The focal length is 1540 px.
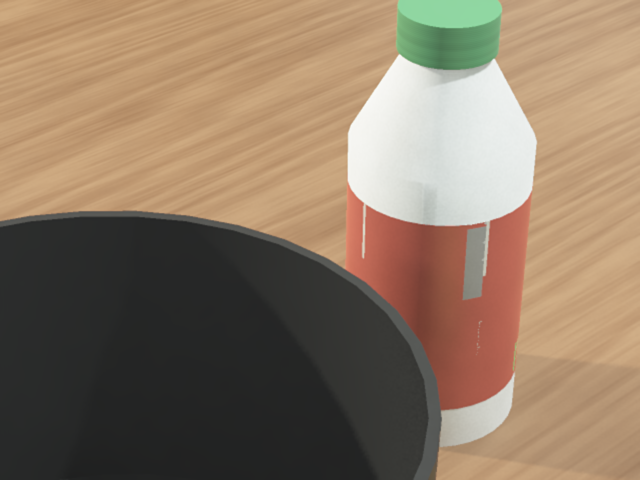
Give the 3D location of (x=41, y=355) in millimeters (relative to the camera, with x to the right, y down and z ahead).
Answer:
(-81, 33, 445)

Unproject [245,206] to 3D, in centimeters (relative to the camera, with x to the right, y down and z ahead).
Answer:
(-3.0, -1.3, 62.0)

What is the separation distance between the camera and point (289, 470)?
45.0cm

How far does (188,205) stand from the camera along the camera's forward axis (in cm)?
62.0

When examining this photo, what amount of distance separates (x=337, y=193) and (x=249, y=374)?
198 millimetres

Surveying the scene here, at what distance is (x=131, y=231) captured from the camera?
0.428 metres

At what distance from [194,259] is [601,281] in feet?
0.668

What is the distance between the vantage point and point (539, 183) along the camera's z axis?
2.092 feet

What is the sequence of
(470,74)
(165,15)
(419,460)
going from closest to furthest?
(419,460) < (470,74) < (165,15)

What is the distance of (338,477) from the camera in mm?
434

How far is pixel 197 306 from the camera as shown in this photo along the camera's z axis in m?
0.437

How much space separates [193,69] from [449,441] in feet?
0.955

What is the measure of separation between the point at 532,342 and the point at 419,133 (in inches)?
5.08

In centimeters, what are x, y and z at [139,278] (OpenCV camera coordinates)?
(-5.1, 1.1, 43.6)

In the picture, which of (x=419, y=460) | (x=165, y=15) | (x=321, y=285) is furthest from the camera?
(x=165, y=15)

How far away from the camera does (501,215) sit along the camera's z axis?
454 millimetres

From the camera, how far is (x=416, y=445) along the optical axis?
377 mm

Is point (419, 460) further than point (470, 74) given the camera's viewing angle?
No

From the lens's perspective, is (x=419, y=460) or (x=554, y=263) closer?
(x=419, y=460)

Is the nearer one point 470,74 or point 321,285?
point 321,285

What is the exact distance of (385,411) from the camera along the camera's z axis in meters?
0.400

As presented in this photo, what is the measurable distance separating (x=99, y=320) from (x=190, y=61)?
30.9 centimetres

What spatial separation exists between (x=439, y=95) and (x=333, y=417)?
97 millimetres
